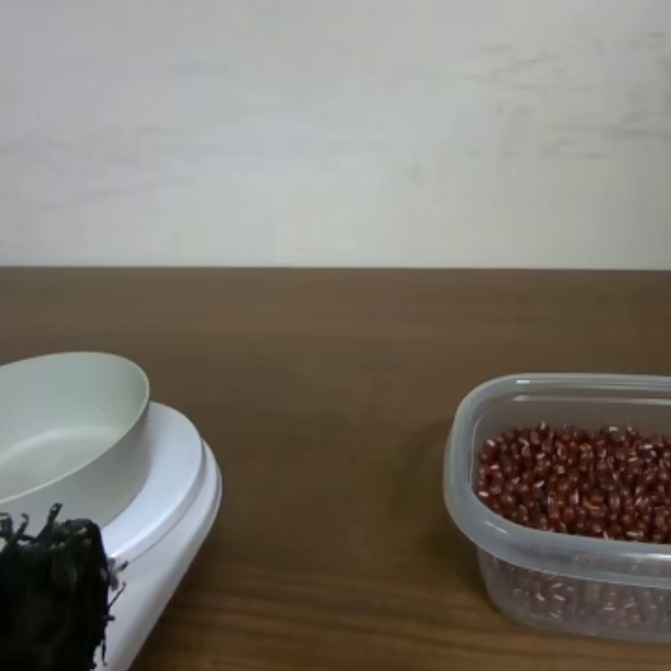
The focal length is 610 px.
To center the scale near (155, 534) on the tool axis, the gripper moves 0.12 m left and 0.13 m down.
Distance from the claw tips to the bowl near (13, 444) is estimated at 0.32 m.
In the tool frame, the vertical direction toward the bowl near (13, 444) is down.
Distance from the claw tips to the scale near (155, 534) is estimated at 0.23 m.
